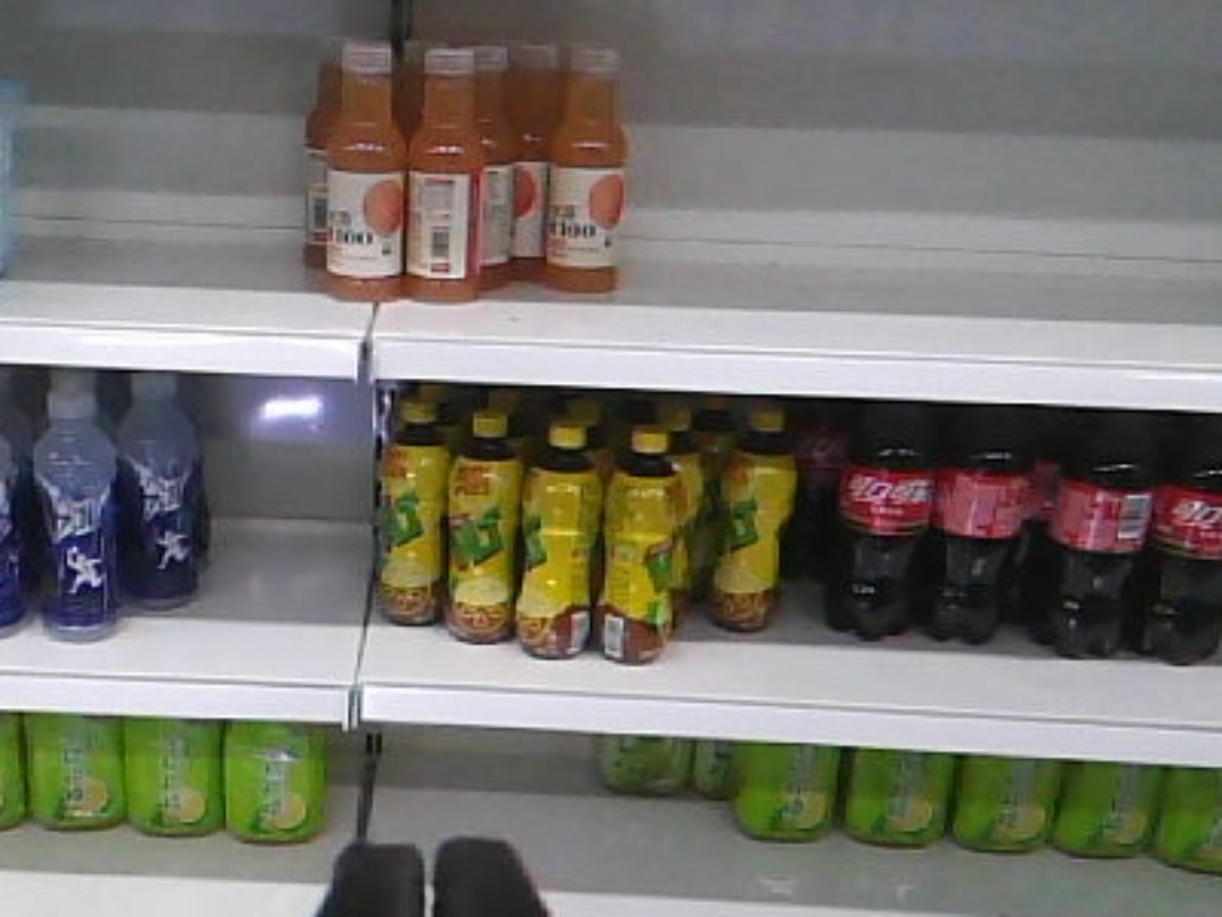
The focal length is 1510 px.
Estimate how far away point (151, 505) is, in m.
1.361
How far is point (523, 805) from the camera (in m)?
1.565
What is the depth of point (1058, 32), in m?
1.368
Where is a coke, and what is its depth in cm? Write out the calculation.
Pixel: (890, 469)
Edges: (841, 512), (925, 527)
Span in pixels = √((925 - 841)² + (527 - 512)²) = 85 px
Physical span ≈ 7.3 cm
Depth = focal length · physical span / span in pixels = 1510 · 7.3 / 85 = 129.7 cm
